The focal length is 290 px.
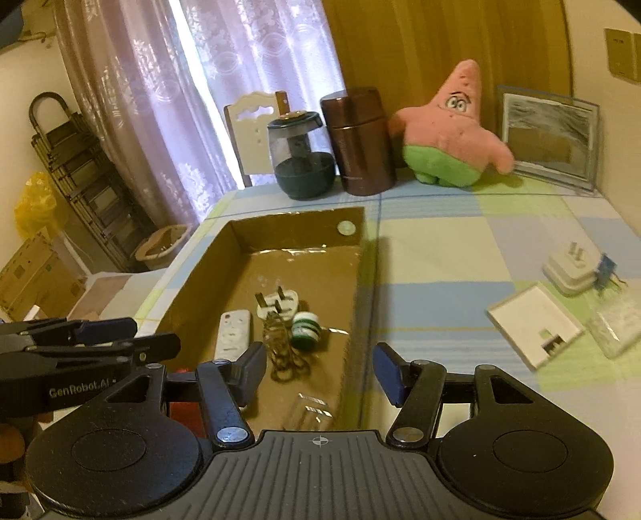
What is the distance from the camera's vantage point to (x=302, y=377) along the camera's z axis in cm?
28.8

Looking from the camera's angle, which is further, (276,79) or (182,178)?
(182,178)

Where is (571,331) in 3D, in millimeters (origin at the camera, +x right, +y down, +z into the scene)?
(265, 57, 226)

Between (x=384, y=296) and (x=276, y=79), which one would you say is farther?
(x=276, y=79)

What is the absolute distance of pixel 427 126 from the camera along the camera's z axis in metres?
0.430

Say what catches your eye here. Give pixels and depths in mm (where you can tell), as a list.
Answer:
- hair clip (281, 347): 295 mm
- blue binder clip (607, 269)
- white square plate (535, 331): 245 mm
- white charger (568, 269): 254 mm

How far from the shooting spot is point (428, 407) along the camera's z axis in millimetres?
68

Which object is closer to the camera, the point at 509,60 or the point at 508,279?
the point at 508,279

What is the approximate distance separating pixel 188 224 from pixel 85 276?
2.610ft

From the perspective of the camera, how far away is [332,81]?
1171mm

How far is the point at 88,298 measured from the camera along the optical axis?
1.079 meters

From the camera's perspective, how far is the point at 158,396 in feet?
0.223

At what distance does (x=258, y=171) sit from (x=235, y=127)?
24.2 centimetres

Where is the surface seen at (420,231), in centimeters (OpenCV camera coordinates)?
(14.9, -6.6, 41.7)

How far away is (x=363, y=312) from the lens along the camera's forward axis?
12.35 inches

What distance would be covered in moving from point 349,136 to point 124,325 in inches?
17.44

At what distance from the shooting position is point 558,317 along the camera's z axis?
244mm

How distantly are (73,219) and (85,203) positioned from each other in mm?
154
